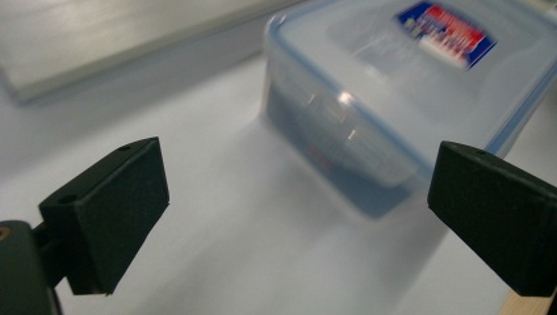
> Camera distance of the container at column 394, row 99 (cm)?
13.2 cm
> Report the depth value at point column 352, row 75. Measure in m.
0.136 m
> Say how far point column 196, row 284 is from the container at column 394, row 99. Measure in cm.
12.9 cm
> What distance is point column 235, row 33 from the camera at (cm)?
24.1 cm
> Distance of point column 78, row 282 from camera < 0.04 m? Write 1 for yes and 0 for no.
0
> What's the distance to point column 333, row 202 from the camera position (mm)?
175 mm
